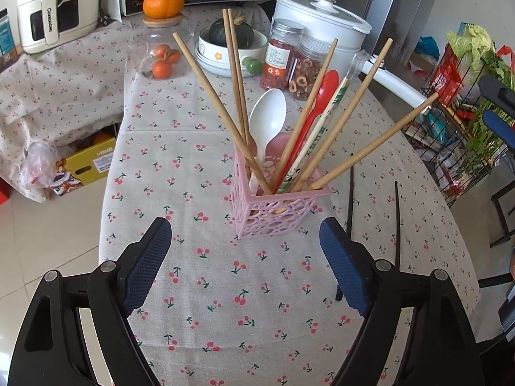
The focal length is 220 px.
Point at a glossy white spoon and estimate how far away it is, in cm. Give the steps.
Position in the image: (268, 119)
Endpoints: (249, 118), (278, 133)
Size in pixels = sqrt((278 - 249)^2 + (133 - 118)^2) = 33 px
True size ≈ 3.3 cm
Depth = focal length * true size / size in pixels = 220 * 3.3 / 33 = 22.0 cm
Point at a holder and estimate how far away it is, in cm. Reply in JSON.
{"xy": [275, 206], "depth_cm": 19.7}
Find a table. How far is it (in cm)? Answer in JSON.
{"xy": [217, 297], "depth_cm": 20.4}
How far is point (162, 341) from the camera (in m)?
0.159
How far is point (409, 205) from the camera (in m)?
0.316
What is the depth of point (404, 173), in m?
0.363
